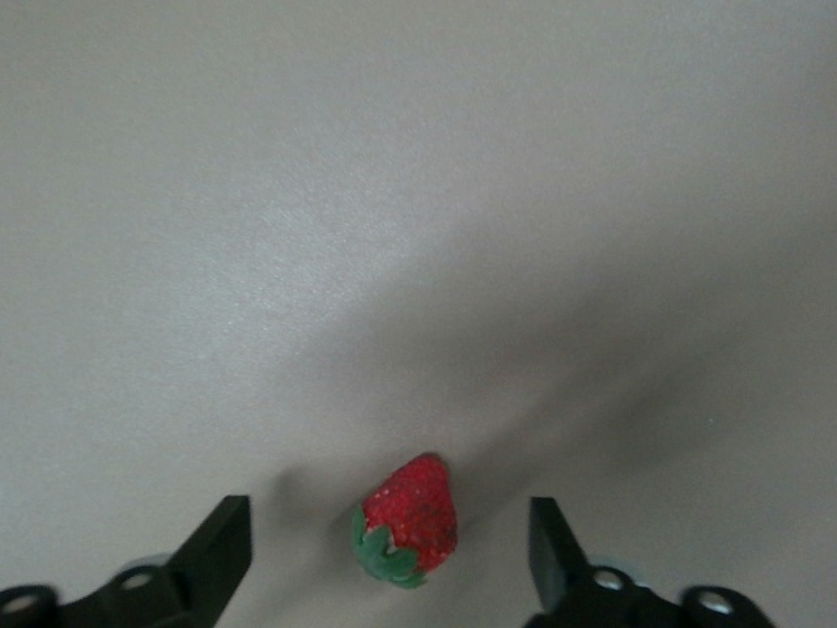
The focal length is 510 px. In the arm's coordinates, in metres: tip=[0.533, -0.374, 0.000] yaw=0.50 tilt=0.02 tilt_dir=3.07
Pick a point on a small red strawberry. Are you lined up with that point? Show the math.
Small red strawberry: at (406, 522)
Spot straight below the gripper: (390, 511)
Gap right in the picture: about 0.005 m
Gap up in the picture: about 0.003 m
Picture right, in the arm's axes = (cos(yaw), sin(yaw)) = (cos(0.50), sin(0.50)) = (0.878, 0.479)
Picture up, in the arm's axes = (-sin(yaw), cos(yaw)) = (-0.479, 0.878)
Move = gap right * picture right + gap up * picture up = 0.005 * (0.878, 0.479) + 0.003 * (-0.479, 0.878) = (0.003, 0.005) m
Target = tip + move = (0.533, -0.374) + (0.003, 0.005) = (0.536, -0.369) m
Length of the move = sqrt(0.003^2 + 0.005^2) = 0.006 m
Lined up (within 0.02 m)? 0.006 < 0.02, so yes
